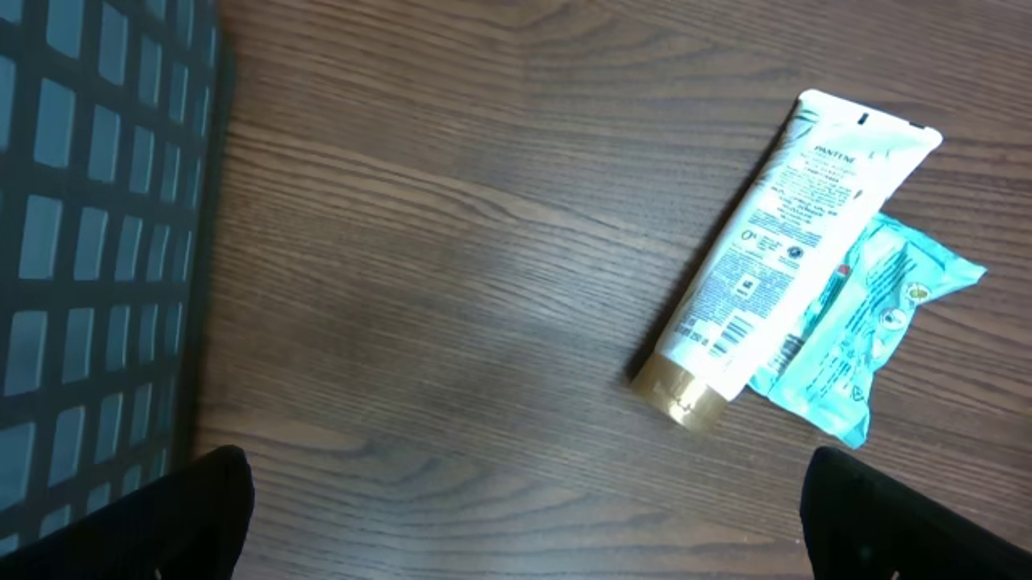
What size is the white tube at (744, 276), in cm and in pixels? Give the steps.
Actual size: about 20.6 cm
Endpoints: (648, 397), (876, 111)
Size in the image = sqrt((876 - 648)^2 + (397 - 111)^2) = 366 px
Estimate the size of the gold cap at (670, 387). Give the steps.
Actual size: about 4.6 cm
Endpoints: (641, 368), (716, 419)
Size in the image = sqrt((716 - 641)^2 + (419 - 368)^2) = 91 px
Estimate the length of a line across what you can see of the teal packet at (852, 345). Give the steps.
Actual size: about 11.8 cm
Endpoints: (802, 416), (929, 238)
Size in the image = sqrt((929 - 802)^2 + (416 - 238)^2) = 219 px
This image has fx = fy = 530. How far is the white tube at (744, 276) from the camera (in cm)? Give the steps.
Distance = focal length * actual size / size in the image = 530 * 20.6 / 366 = 29.8 cm
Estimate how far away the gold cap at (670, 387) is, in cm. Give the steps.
Distance = focal length * actual size / size in the image = 530 * 4.6 / 91 = 26.8 cm
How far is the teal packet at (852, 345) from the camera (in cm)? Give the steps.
Distance = focal length * actual size / size in the image = 530 * 11.8 / 219 = 28.6 cm
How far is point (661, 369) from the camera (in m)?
0.283
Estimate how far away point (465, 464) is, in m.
0.310
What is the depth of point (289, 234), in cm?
30.7
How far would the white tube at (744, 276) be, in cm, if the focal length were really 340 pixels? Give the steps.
Distance = focal length * actual size / size in the image = 340 * 20.6 / 366 = 19.1 cm
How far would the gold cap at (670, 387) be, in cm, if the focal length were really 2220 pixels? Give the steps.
Distance = focal length * actual size / size in the image = 2220 * 4.6 / 91 = 112.2 cm
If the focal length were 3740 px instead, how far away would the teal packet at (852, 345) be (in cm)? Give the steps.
Distance = focal length * actual size / size in the image = 3740 * 11.8 / 219 = 201.5 cm
